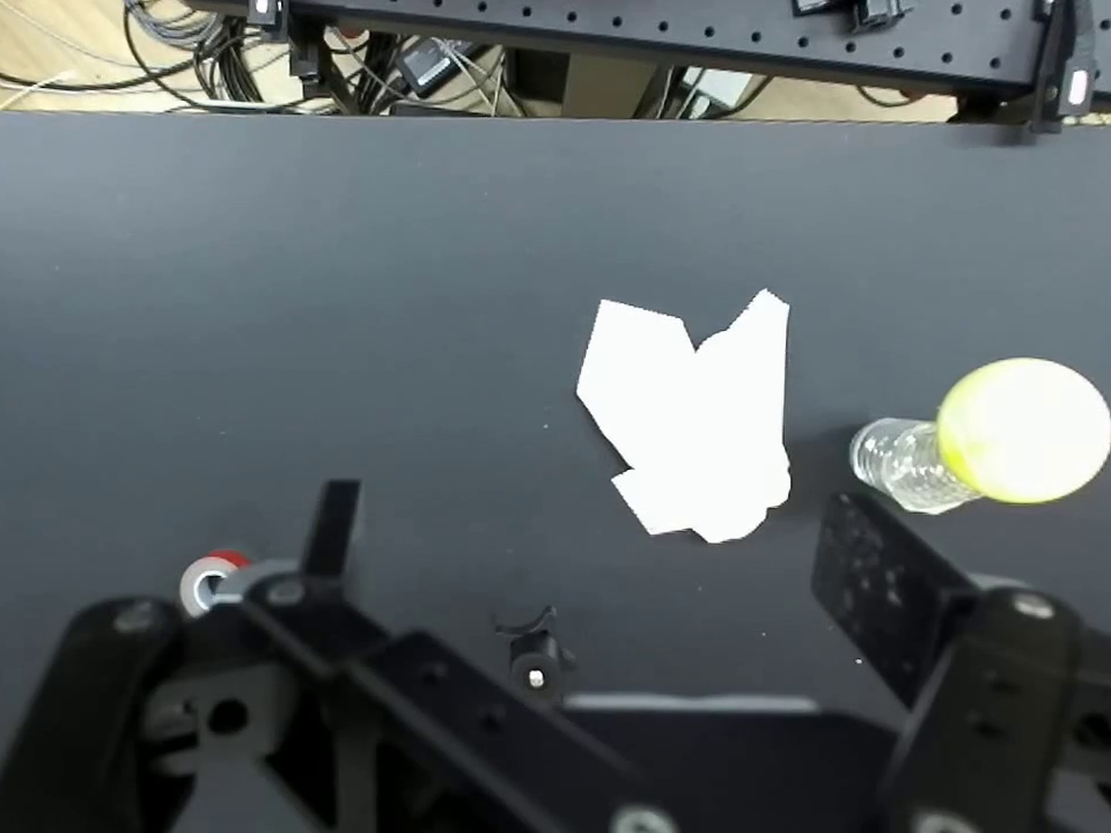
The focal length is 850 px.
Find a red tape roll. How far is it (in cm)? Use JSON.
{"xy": [195, 583], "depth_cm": 62.5}
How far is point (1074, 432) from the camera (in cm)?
40.5
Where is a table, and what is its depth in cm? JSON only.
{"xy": [153, 323], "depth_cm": 63.3}
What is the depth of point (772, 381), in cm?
58.9
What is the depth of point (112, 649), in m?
0.101
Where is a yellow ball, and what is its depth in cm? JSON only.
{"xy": [1029, 429], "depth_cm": 40.8}
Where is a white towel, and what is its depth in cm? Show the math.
Position in the image: (697, 429)
Endpoints: (682, 321), (684, 531)
Size in the image = sqrt((684 - 682)^2 + (531 - 321)^2) = 210 px
Real size ≈ 14.9 cm
Depth = focal length * real size / size in the image = 850 * 14.9 / 210 = 60.3 cm
